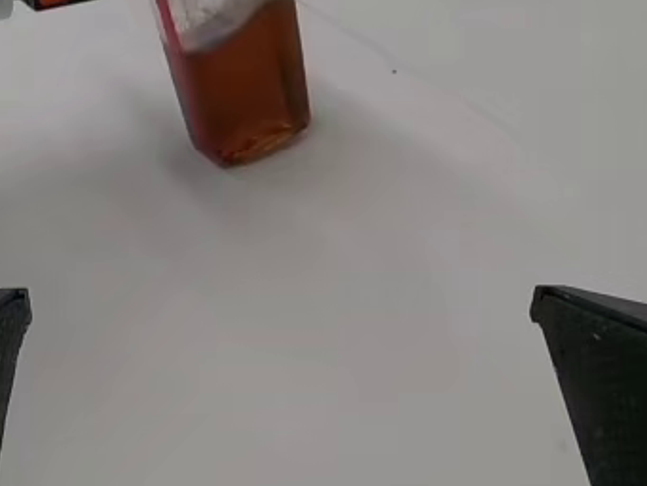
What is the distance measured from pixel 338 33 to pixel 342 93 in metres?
0.069

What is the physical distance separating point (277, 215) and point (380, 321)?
75mm

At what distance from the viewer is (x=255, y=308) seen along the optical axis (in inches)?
11.16

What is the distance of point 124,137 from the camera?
0.376 meters

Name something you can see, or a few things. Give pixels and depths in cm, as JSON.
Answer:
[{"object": "reddish-brown drink", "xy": [257, 82], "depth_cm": 32.6}]

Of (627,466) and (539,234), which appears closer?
(627,466)

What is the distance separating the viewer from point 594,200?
1.056 feet

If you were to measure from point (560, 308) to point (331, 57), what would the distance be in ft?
1.127

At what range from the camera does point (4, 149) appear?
374 millimetres

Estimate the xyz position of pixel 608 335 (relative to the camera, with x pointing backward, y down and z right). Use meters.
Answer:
(-0.092, 0.011, 0.033)

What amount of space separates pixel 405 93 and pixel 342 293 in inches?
5.79

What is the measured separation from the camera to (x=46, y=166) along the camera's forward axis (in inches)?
14.24

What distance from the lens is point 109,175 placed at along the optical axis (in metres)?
0.352

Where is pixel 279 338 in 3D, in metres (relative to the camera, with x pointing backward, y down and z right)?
(-0.271, 0.035, -0.016)

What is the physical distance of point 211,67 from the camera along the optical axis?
315 millimetres

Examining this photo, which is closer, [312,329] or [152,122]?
[312,329]

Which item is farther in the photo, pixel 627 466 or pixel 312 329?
pixel 312 329

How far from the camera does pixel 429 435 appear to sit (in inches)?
9.35
